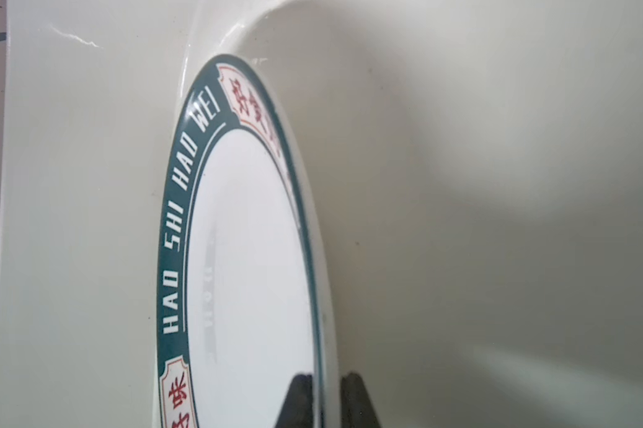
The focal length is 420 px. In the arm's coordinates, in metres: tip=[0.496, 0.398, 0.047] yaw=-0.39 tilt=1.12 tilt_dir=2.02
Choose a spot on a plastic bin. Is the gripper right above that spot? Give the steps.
Plastic bin: pixel (569, 113)
Spot straight below the gripper: (379, 379)
Gap right in the image ≈ 0.054 m
Gap up in the image ≈ 0.051 m
Image right, in the arm's axes = (cos(yaw), sin(yaw)) = (cos(-0.39), sin(-0.39)) = (0.925, -0.380)
Image up, in the arm's axes = (-sin(yaw), cos(yaw)) = (0.380, 0.925)
Move = gap right * image right + gap up * image up = 0.054 * (0.925, -0.380) + 0.051 * (0.380, 0.925) = (0.069, 0.027) m
New position = tip + move = (0.496, 0.398) + (0.069, 0.027) = (0.565, 0.425) m
Distance to move = sqrt(0.069^2 + 0.027^2) = 0.074 m
Lined up (within 0.02 m)? 0.074 >= 0.02, so no
